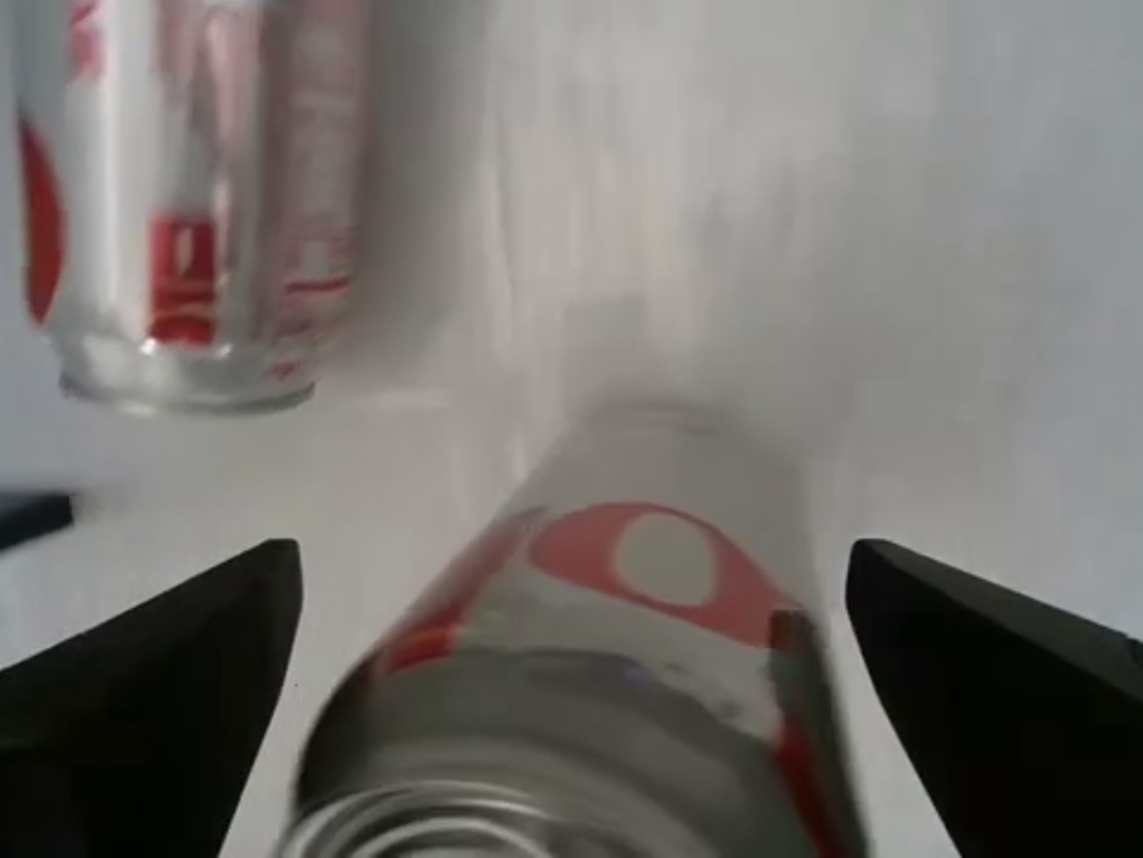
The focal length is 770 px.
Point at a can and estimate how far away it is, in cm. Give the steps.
Pixel: (189, 96)
Opposite edges: (27, 204), (353, 204)
Span in the image = 353 - 27 = 326 px
Actual span ≈ 5.6 cm
Distance = focal length × actual span / span in the image = 770 × 5.6 / 326 = 13.2 cm
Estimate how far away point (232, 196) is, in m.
0.127
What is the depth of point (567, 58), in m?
0.164
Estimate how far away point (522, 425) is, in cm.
18.7
